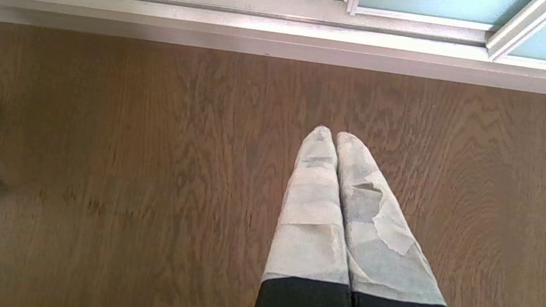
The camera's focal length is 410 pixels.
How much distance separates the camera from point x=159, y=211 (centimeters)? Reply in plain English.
Seen from the camera, point x=159, y=211 lies at a depth of 61.2 cm.
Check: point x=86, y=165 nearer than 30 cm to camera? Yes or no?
no
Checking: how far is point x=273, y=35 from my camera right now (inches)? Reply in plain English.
Relative to the camera, point x=273, y=35 sits at a depth of 23.2 in.
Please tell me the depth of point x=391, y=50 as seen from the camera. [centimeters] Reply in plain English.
Seen from the camera, point x=391, y=50 lies at a depth of 57.7 cm.
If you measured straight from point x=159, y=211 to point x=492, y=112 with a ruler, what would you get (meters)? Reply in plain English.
Point x=492, y=112 lies at a distance from point x=159, y=211 of about 0.533 m.
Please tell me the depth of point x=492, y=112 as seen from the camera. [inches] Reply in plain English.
The distance between the lens and point x=492, y=112 is 24.3 in.
